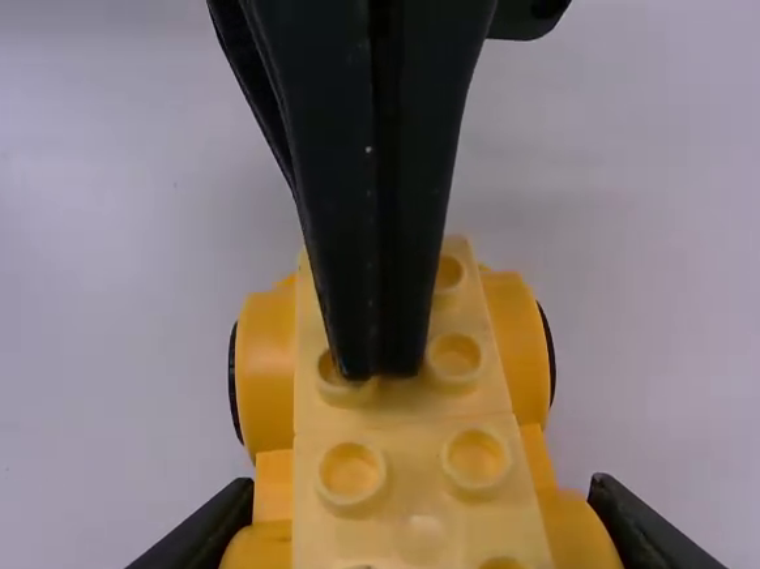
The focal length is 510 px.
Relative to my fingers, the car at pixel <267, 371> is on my left.
